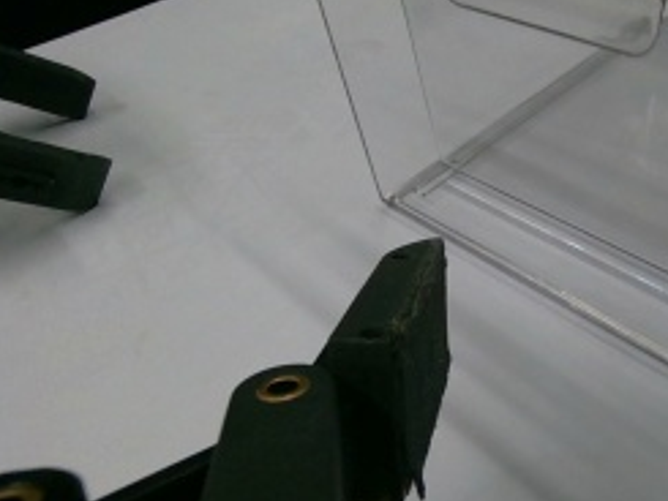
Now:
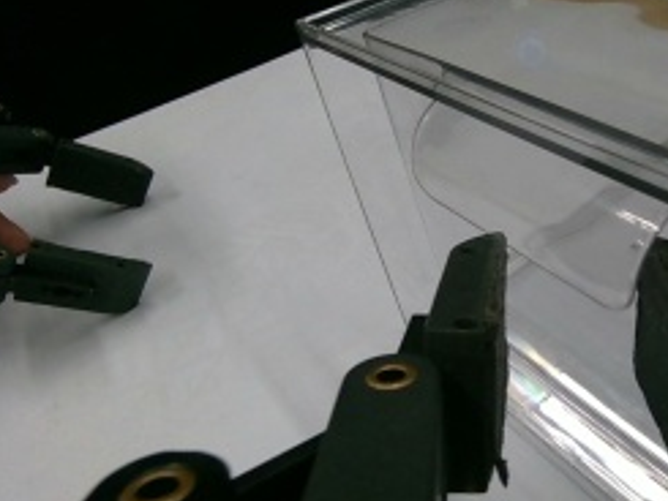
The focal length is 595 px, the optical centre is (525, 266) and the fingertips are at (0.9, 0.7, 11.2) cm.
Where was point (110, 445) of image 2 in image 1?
[92, 322]
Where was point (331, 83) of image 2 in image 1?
out of view
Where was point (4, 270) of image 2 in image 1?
out of view
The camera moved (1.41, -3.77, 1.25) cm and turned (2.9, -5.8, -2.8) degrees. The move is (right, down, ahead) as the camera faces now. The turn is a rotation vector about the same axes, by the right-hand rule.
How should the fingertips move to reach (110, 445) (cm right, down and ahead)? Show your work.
In image 1: (92, 322)
Lens distortion: small
Without the rotation = (92, 322) rotated by (-2.9, 5.8, 2.8) degrees = (174, 329)
Disparity in y = 329 - 445 = -116 px
Pixels from centre = 329 - 266 = 63 px
Depth = (focal length * move down - pixels from centre * move ahead) / disparity = (595 * (-3.77) - 63 * 1.25) / (-116) = (-2243.15 - 78.75) / (-116) = -2321.9 / (-116) = 20.0 cm
Right of the camera ≈ -14.1 cm
Down from the camera ≈ 6.1 cm
Offset = (right, down, depth) - fingertips = (-14.1, 6.1, 20.0) - (0.9, 0.7, 11.2) = (-15.0, 5.4, 8.8) cm
Between the fingers? no
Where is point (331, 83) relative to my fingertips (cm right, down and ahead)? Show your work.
In image 1: out of view, so can't triangulate
Depth by eye ≈ 14.5 cm
Right of the camera = (x - centre x) * depth / focal length = (331 - 525) * 14.5 / 595 = -4.7 cm
Down from the camera = (y - centre y) * depth / focal length = (83 - 266) * 14.5 / 595 = -4.5 cm
Offset = (right, down, depth) - fingertips = (-4.7, -4.5, 14.5) - (0.9, 0.7, 11.2) = (-5.6, -5.2, 3.3) cm
Between the fingers? no
